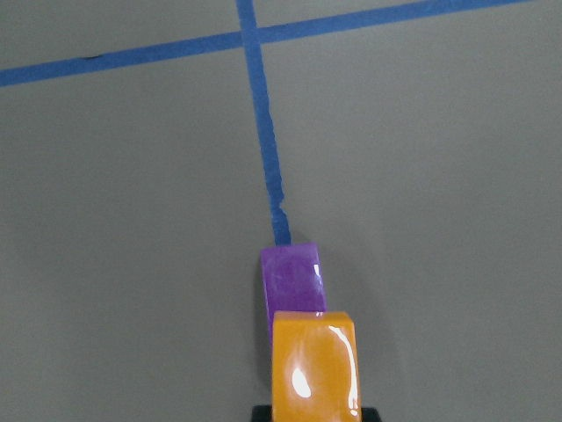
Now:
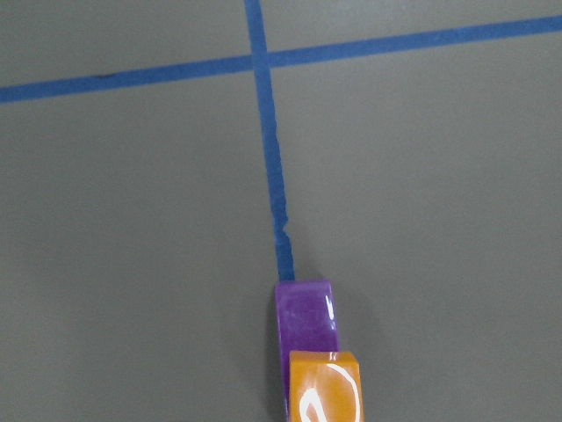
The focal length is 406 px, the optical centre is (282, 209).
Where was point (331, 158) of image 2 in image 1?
[326, 133]
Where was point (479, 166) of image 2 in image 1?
[477, 136]
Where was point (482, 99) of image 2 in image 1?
[477, 68]
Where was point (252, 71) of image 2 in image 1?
[242, 48]
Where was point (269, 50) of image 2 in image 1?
[258, 26]
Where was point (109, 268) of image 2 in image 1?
[103, 253]
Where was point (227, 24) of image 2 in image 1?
[215, 0]
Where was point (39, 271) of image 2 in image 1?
[32, 258]
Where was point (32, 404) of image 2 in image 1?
[30, 394]
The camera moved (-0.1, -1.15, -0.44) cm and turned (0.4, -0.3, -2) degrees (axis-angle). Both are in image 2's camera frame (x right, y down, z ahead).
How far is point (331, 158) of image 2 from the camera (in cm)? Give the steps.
Same point in image 1: (326, 133)
Lens distortion: small
With the camera's turn undone = (326, 133) rotated by (-0.4, 0.3, 2) degrees = (331, 138)
Disparity in y = 138 - 158 = -20 px
Pixels from centre = 138 - 209 = -71 px
Depth = (focal length * move down - pixels from centre * move ahead) / disparity = (406 * (-1.15) - (-71) * (-0.44)) / (-20) = (-466.9 - 31.24) / (-20) = -498.14 / (-20) = 24.9 cm
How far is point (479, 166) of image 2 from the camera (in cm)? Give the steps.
Same point in image 1: (477, 136)
Lens distortion: small
With the camera's turn undone = (477, 136) rotated by (-0.4, 0.3, 2) degrees = (482, 146)
Disparity in y = 146 - 166 = -20 px
Pixels from centre = 146 - 209 = -63 px
Depth = (focal length * move down - pixels from centre * move ahead) / disparity = (406 * (-1.15) - (-63) * (-0.44)) / (-20) = (-466.9 - 27.72) / (-20) = -494.62 / (-20) = 24.7 cm
